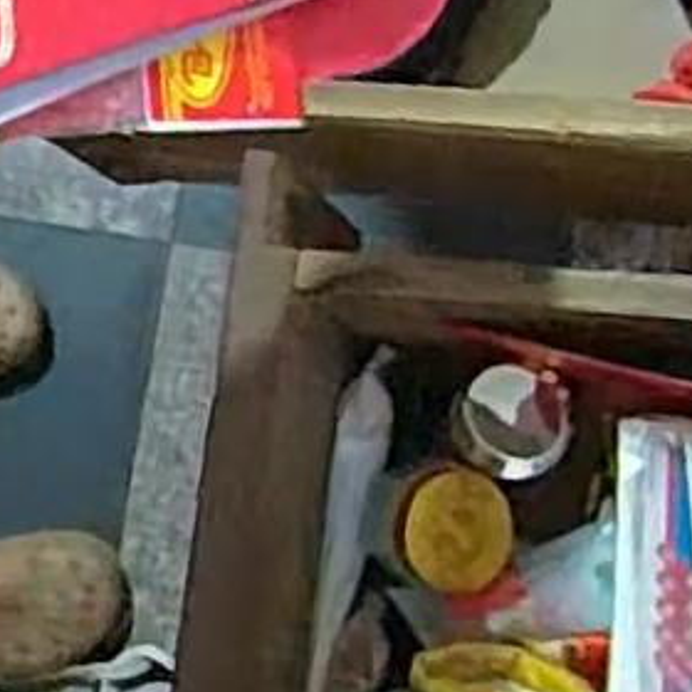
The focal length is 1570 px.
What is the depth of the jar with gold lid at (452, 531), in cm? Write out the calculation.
Opposite edges: (371, 531), (515, 531)
Actual span ≈ 4.7 cm
Span in pixels = 515 - 371 = 144 px
Depth = focal length · actual span / span in pixels = 1570 · 4.7 / 144 = 51.2 cm
